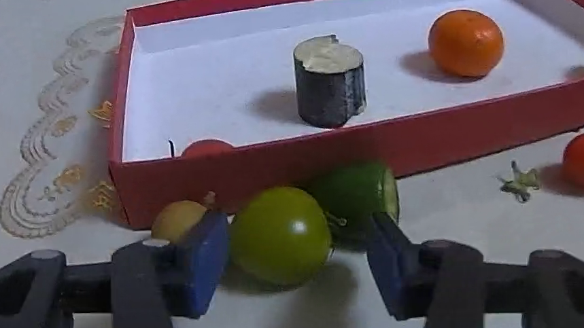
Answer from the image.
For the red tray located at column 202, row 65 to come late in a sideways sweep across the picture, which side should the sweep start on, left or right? Right.
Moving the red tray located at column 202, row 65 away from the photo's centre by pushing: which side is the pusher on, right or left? Right.
